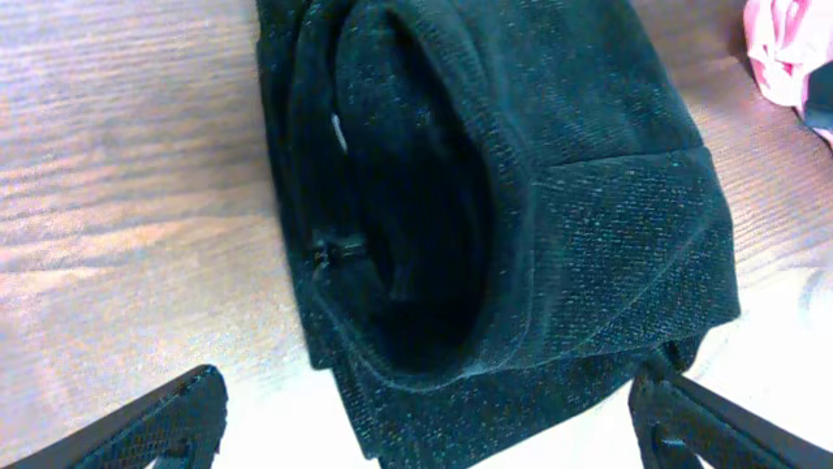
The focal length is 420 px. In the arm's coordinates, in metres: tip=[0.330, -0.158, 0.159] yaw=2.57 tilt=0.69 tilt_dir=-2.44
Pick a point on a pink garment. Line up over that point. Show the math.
Pink garment: pixel (788, 25)
Spot straight below the gripper: (366, 352)
Offset right in the image: about 0.335 m
Offset up in the image: about 0.249 m
Image right, in the arm's axes = (cos(yaw), sin(yaw)) = (cos(2.57), sin(2.57)) = (-0.841, 0.541)
Image up, in the arm's axes = (-sin(yaw), cos(yaw)) = (-0.541, -0.841)
Move = offset right * image right + offset up * image up = 0.335 * (-0.841, 0.541) + 0.249 * (-0.541, -0.841) = (-0.416, -0.028) m
Target = tip + move = (0.330, -0.158) + (-0.416, -0.028) = (-0.086, -0.186) m
Length of the move = sqrt((-0.416)^2 + (-0.028)^2) = 0.417 m
Already lined up (within 0.02 m)? 0.417 >= 0.02, so no
